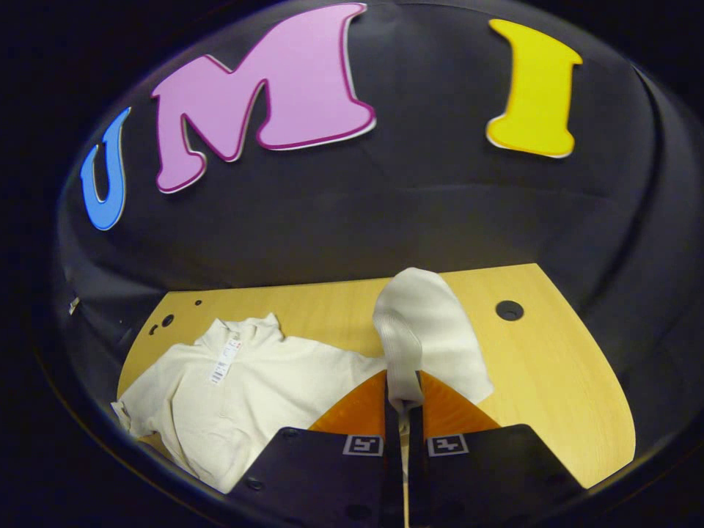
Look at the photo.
The depth of pixel (347, 346) exceeds that of pixel (428, 311) by 208 millimeters.
The camera is separated from pixel (278, 149) by 290 millimeters.
The camera is separated from pixel (495, 170) by 291 millimeters.
The distance of pixel (428, 311) from pixel (495, 170) is about 296 millimeters.
From the viewpoint of this photo, pixel (276, 183) is 338 millimeters away.
The direct distance between pixel (356, 244) and pixel (347, 346) works out to 205 millimeters.
Pixel (356, 244) appears at a camera distance of 429 millimeters.
